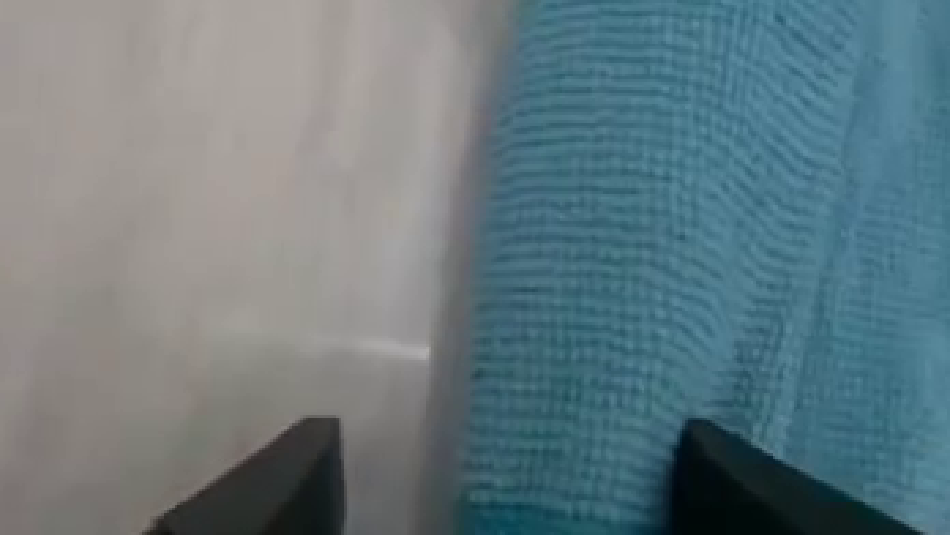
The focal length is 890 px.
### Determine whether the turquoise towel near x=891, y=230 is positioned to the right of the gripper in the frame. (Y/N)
Y

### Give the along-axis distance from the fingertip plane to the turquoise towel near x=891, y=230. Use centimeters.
2.6

